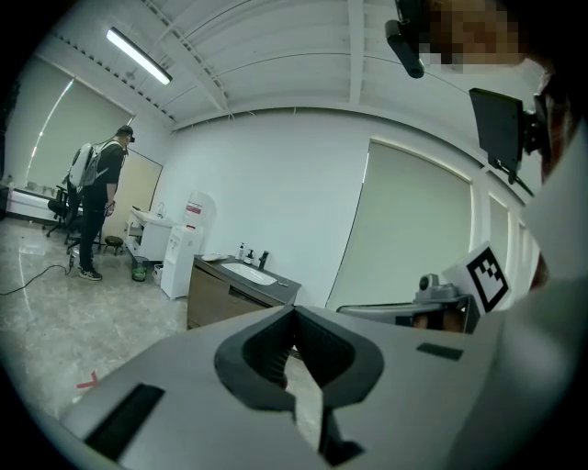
How much distance separates the camera from the surface at <281, 240>? Round it.
1.3 m
How far is the surface at <265, 200> from me, looking through this camera? Round it.
1.4 m
How far is the surface at <183, 195> from me, looking through this camera? Round it.
1.8 m
the surface at <213, 307> further from lens than the surface at <208, 193>
(yes/no)
no
What distance separates the surface at <339, 131> from the camera? Round it.
1.3 m
Is distance camera to the surface at <224, 332> smaller than 0.1 m? (yes/no)
yes
